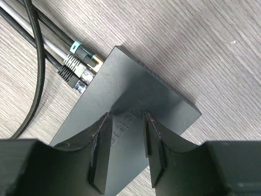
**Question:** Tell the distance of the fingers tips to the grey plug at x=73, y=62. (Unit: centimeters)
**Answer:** About 7 centimeters from the grey plug at x=73, y=62.

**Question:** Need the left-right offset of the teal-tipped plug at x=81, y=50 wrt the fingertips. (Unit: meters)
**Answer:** Roughly 0.04 meters left.

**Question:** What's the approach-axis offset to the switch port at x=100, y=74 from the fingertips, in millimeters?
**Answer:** About 26 millimeters along the axis.

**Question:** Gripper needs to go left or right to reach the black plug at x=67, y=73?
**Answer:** Left for the black plug at x=67, y=73.

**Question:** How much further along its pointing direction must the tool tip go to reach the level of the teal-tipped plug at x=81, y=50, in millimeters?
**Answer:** 45 millimeters or so.

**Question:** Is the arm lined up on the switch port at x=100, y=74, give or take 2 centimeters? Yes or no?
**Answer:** No

